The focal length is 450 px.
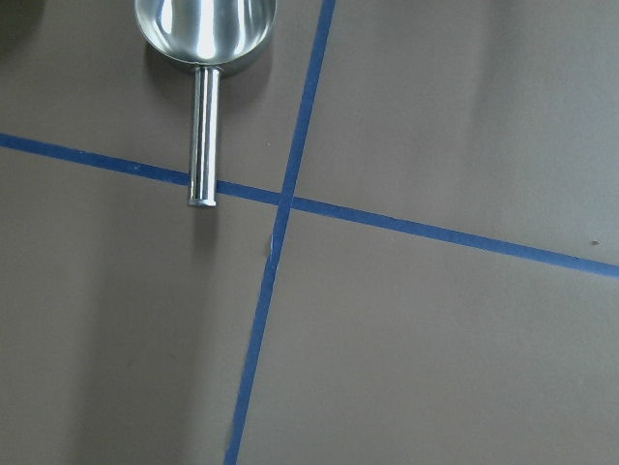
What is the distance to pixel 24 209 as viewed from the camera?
1.116ft

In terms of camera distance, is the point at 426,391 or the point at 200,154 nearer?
the point at 200,154

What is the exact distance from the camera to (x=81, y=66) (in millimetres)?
340

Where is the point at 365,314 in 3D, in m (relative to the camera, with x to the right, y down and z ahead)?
(0.044, 0.067, 0.359)

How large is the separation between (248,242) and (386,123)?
14.5 centimetres

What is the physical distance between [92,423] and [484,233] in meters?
0.34

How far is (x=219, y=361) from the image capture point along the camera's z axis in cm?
35.3

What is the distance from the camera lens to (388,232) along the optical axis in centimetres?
35.9

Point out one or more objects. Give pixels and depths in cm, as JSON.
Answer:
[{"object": "scoop", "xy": [204, 29], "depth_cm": 32.6}]

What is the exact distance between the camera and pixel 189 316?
35.0 centimetres

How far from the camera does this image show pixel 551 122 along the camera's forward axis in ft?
1.20

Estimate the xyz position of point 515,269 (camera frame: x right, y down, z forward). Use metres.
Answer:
(0.168, 0.032, 0.367)

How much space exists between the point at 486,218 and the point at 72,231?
1.071ft

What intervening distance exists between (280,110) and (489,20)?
18.5 centimetres

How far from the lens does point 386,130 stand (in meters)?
0.36

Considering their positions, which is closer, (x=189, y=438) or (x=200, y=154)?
(x=200, y=154)

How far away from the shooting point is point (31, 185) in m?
0.34

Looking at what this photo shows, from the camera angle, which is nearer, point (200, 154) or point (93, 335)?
point (200, 154)
